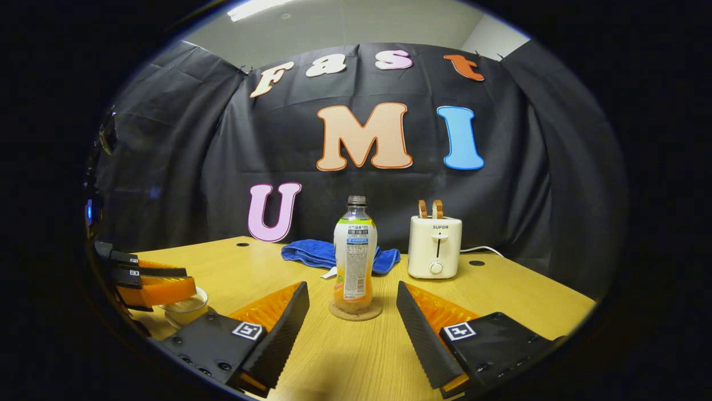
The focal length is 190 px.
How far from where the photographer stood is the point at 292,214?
759 millimetres

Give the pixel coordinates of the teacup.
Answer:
(185,308)

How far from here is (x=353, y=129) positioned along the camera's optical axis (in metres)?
0.70

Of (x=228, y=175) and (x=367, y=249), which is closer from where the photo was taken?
(x=367, y=249)

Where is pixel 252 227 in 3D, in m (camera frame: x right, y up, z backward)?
(-0.519, -0.147, -0.802)

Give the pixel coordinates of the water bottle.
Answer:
(354,256)

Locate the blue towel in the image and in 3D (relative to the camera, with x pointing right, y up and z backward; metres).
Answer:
(328,253), at (-0.093, -0.198, -0.576)

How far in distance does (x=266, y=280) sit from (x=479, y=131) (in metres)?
0.92

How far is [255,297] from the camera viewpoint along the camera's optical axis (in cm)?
27.2

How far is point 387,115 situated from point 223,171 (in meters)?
0.90

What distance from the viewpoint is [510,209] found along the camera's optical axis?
52.4 cm

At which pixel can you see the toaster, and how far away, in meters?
(434, 246), 0.386 meters

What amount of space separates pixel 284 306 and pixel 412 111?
0.80 meters

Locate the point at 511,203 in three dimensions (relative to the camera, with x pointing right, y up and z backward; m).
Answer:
(0.605, -0.007, -0.522)

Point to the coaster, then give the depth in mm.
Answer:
(355, 310), 257 mm

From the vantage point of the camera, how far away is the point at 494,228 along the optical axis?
1.806 ft

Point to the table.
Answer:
(505, 293)

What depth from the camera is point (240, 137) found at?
2.710ft

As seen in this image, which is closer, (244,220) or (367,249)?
(367,249)

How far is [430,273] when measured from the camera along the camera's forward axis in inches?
15.16

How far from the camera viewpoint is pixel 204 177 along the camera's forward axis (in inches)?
30.41

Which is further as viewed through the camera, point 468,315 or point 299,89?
point 299,89

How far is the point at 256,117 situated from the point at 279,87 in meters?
0.25
